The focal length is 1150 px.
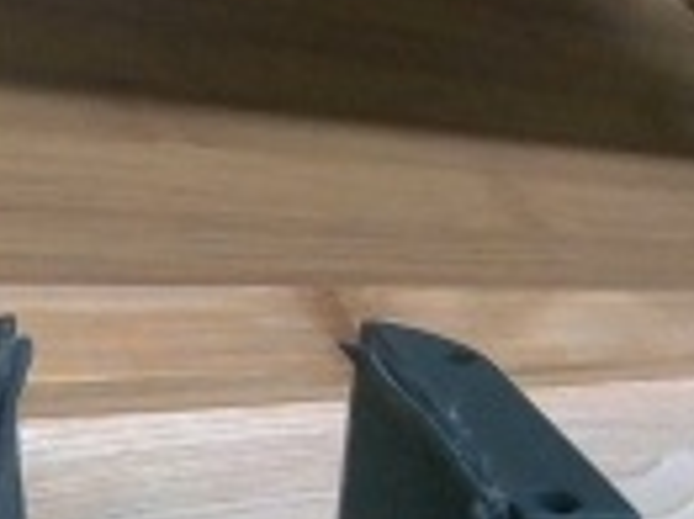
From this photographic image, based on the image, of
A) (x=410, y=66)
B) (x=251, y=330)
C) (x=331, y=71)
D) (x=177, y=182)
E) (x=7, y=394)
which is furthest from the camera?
(x=410, y=66)

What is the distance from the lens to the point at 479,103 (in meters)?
0.34

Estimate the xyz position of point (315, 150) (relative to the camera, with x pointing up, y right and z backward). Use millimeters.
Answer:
(24, -8, -270)

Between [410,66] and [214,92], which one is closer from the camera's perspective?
[214,92]

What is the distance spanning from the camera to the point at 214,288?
0.673 feet

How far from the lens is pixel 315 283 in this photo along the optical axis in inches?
9.24

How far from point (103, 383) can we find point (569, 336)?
0.393 ft

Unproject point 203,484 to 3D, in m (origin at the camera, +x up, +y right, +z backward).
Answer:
(-0.036, -0.023, -0.185)

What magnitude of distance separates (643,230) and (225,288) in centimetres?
16.2

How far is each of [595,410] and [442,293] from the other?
47 mm

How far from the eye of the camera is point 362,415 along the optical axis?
0.334 ft

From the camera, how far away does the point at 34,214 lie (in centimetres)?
20.1

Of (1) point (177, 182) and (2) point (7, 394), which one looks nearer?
(2) point (7, 394)

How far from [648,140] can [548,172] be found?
0.213ft

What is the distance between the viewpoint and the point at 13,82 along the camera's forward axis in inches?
8.81

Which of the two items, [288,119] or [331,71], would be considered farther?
[331,71]

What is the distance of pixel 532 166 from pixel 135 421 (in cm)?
16.9

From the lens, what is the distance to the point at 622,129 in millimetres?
377

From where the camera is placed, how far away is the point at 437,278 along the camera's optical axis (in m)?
0.26

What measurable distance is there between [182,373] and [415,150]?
0.13 metres

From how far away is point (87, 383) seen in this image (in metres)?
0.17

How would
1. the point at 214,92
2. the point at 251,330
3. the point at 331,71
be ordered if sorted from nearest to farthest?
the point at 251,330 → the point at 214,92 → the point at 331,71

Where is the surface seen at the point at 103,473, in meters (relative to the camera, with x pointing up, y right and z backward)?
(-0.033, -0.038, -0.174)
